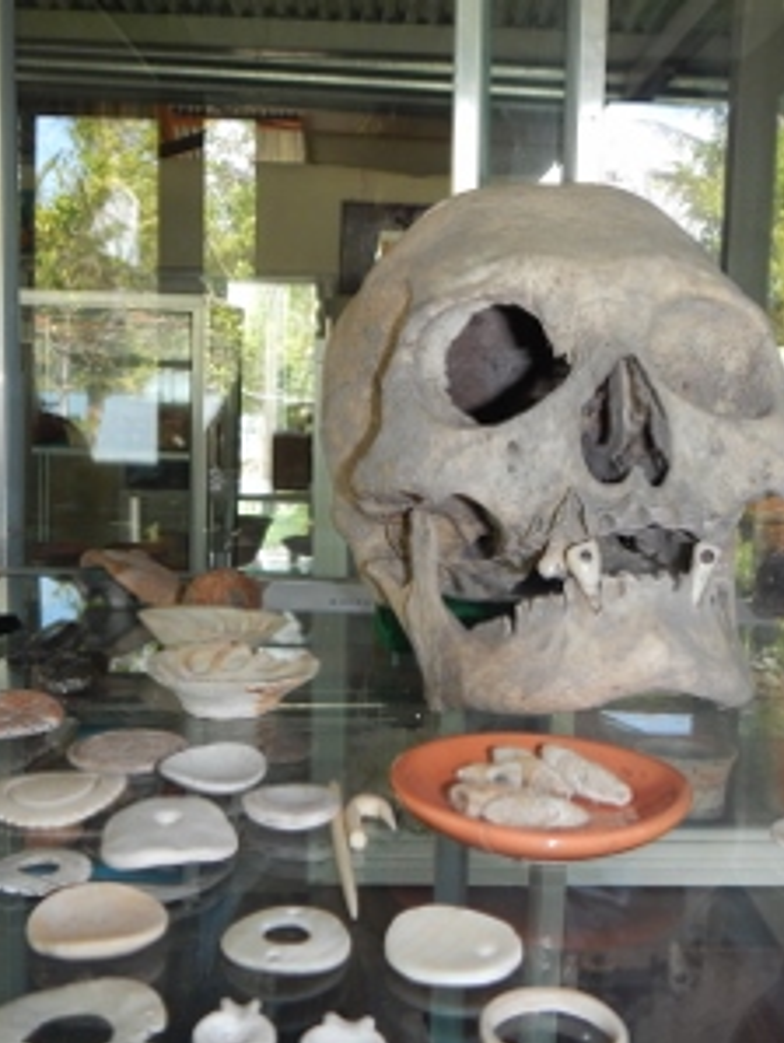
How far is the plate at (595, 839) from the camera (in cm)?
25.7
